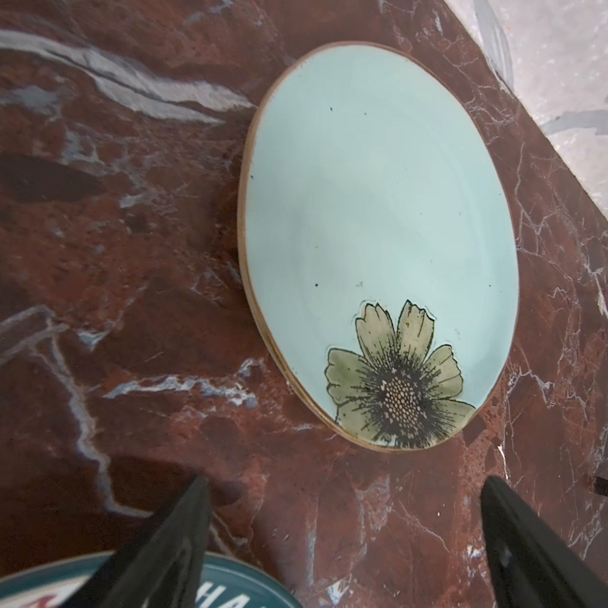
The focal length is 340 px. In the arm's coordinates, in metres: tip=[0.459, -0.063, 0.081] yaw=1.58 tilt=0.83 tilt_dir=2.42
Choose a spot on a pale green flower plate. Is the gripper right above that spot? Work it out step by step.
Pale green flower plate: pixel (381, 222)
Where the gripper would land: (252, 444)
Offset right in the image: about 0.064 m
Offset up in the image: about 0.102 m
Image right, in the arm's axes = (cos(yaw), sin(yaw)) = (cos(1.58), sin(1.58)) = (-0.009, 1.000)
Image up, in the arm's axes = (-sin(yaw), cos(yaw)) = (-1.000, -0.009)
Move = offset right * image right + offset up * image up = 0.064 * (-0.009, 1.000) + 0.102 * (-1.000, -0.009) = (-0.103, 0.063) m
Target = tip + move = (0.459, -0.063) + (-0.103, 0.063) = (0.356, 0.000) m
Distance to move = sqrt((-0.103)^2 + 0.063^2) = 0.121 m
Lined up (within 0.02 m)? 0.121 >= 0.02, so no
